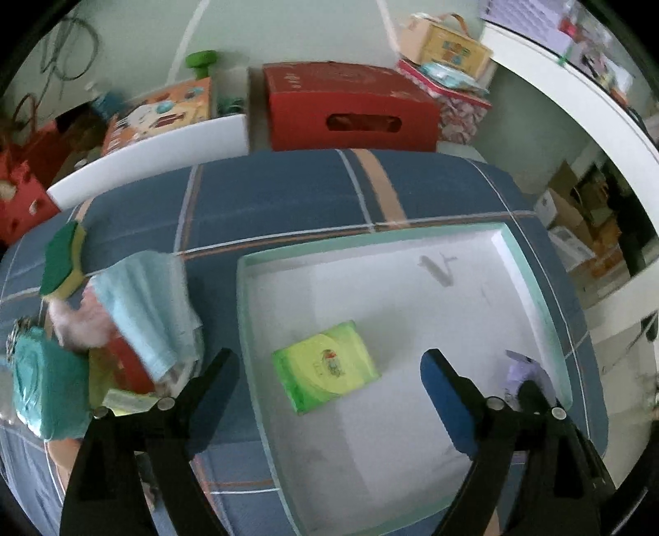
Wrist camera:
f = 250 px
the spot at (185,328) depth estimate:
163 millimeters.
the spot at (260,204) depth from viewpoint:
255 millimeters.
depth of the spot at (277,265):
210 millimeters.
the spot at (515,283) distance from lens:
240 millimeters.
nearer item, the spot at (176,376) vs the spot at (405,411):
The spot at (176,376).
